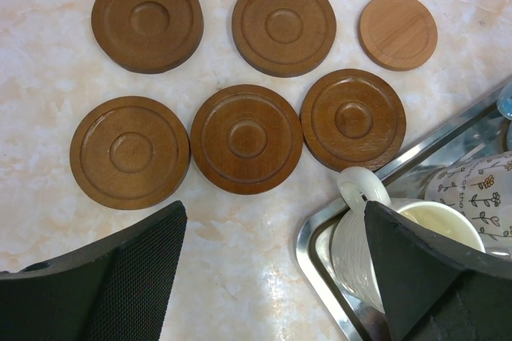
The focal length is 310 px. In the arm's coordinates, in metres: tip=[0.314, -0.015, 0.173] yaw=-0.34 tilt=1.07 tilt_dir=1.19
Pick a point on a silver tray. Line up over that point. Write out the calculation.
Silver tray: at (469, 138)
Spot straight below the gripper: (263, 220)
Offset right in the picture ≈ 0.220 m
Offset up in the picture ≈ 0.088 m
Picture right, in the arm's axes = (cos(yaw), sin(yaw)) = (cos(-0.34), sin(-0.34)) = (0.943, -0.333)
Picture up, in the arm's axes = (-sin(yaw), cos(yaw)) = (0.333, 0.943)
Move = offset right × picture right + offset up × picture up = 0.220 × (0.943, -0.333) + 0.088 × (0.333, 0.943) = (0.237, 0.010) m
Target = tip + move = (0.314, -0.015) + (0.237, 0.010) = (0.551, -0.005) m
Distance to move = √(0.237² + 0.010²) = 0.237 m
Already lined up (within 0.02 m)? 0.237 ≥ 0.02, so no
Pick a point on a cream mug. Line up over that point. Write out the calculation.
Cream mug: at (435, 215)
Spot straight below the gripper: (263, 220)
Offset right in the picture ≈ 0.131 m
Offset up in the picture ≈ 0.001 m
Picture right, in the arm's axes = (cos(yaw), sin(yaw)) = (cos(-0.34), sin(-0.34)) = (0.943, -0.333)
Picture up, in the arm's axes = (-sin(yaw), cos(yaw)) = (0.333, 0.943)
Move = offset right × picture right + offset up × picture up = 0.131 × (0.943, -0.333) + 0.001 × (0.333, 0.943) = (0.124, -0.043) m
Target = tip + move = (0.314, -0.015) + (0.124, -0.043) = (0.438, -0.058) m
Distance to move = √(0.124² + (-0.043)²) = 0.131 m
Already lined up (within 0.02 m)? 0.131 ≥ 0.02, so no
